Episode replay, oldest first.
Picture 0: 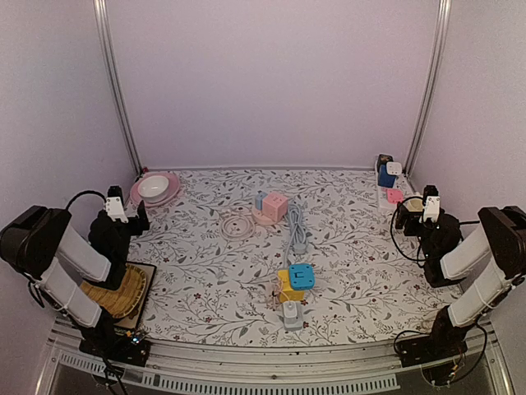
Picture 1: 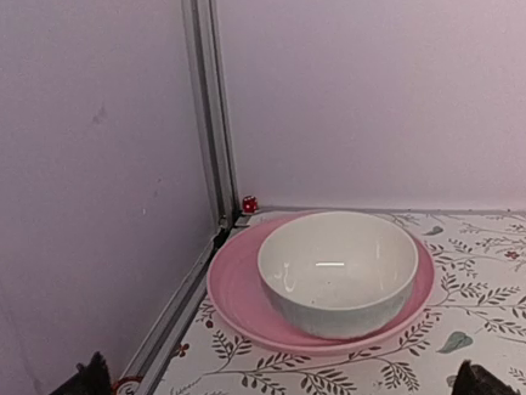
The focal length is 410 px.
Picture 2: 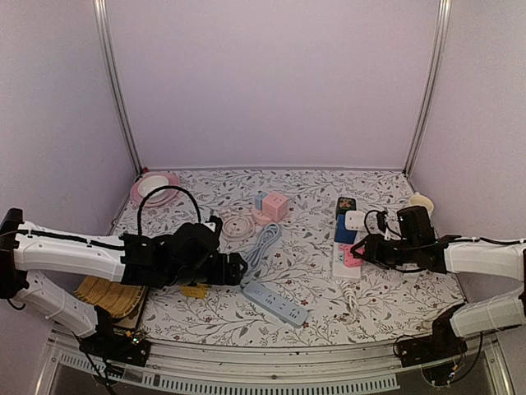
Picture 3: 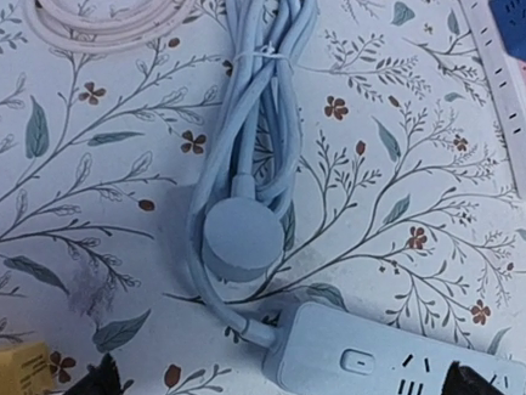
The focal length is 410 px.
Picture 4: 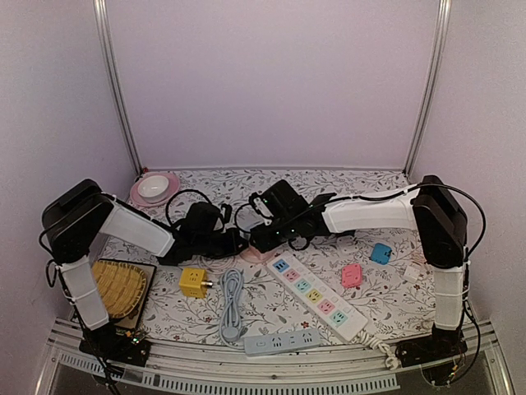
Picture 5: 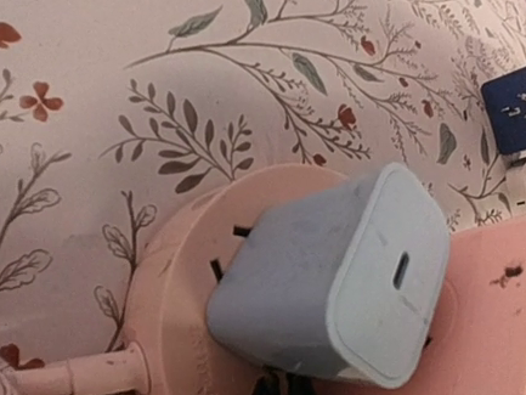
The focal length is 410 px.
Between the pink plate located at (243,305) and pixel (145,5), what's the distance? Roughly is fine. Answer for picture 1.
Roughly 11 inches.
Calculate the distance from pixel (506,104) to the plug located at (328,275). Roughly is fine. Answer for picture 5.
Roughly 11 inches.
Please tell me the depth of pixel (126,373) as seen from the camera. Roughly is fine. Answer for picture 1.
Roughly 12 inches.
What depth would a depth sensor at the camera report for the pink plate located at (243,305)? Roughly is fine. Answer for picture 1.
Roughly 13 inches.
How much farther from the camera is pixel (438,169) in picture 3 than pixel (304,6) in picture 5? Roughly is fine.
3 inches.
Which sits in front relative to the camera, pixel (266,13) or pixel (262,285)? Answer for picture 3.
Pixel (262,285).
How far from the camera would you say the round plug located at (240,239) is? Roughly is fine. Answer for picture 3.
Roughly 7 inches.
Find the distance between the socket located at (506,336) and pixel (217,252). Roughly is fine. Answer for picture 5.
Roughly 3 inches.
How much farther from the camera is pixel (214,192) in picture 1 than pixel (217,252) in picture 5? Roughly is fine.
17 inches.
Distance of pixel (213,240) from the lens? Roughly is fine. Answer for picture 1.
Roughly 21 inches.
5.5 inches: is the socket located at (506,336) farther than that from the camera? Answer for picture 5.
No.
